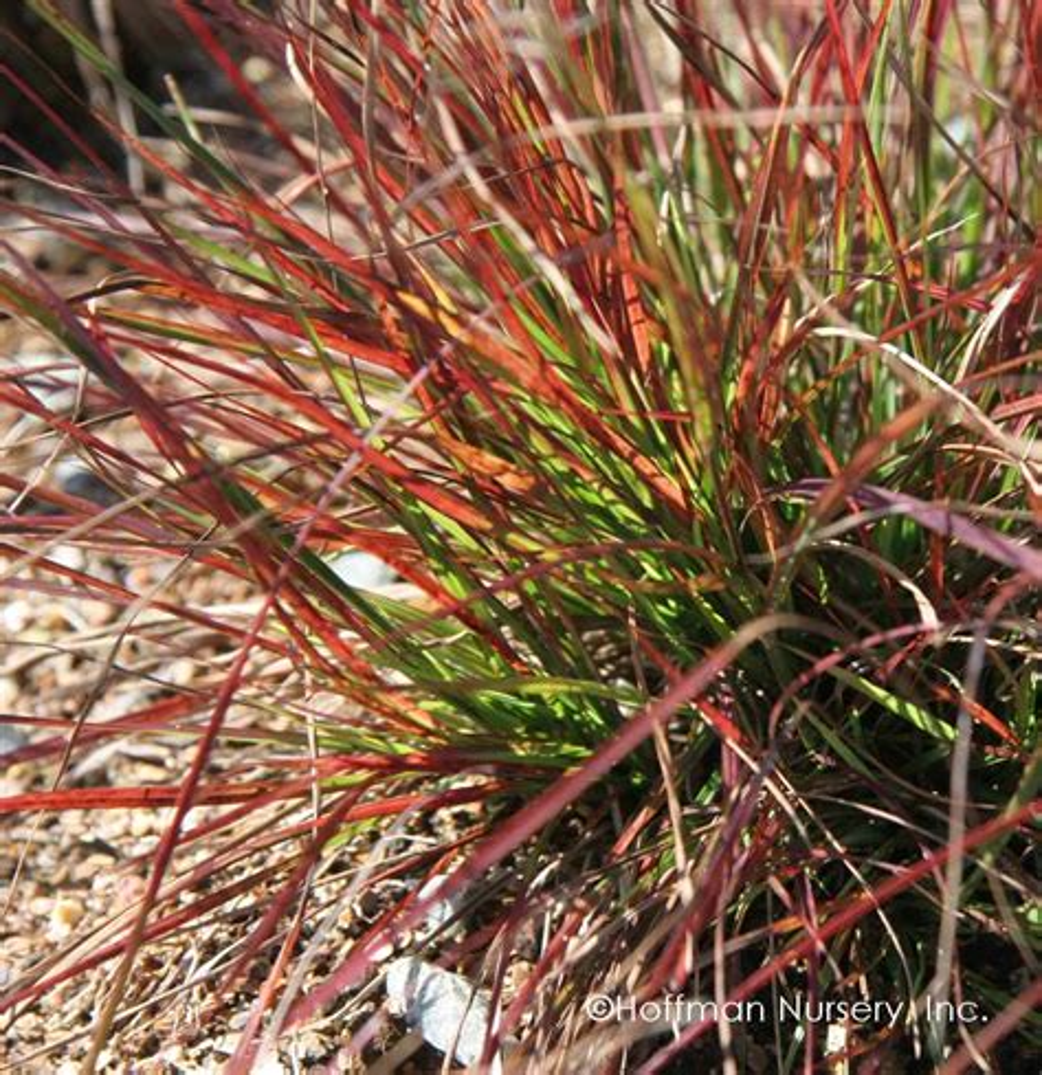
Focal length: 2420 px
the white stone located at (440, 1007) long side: 36 millimeters.
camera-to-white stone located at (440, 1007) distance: 589 millimeters.
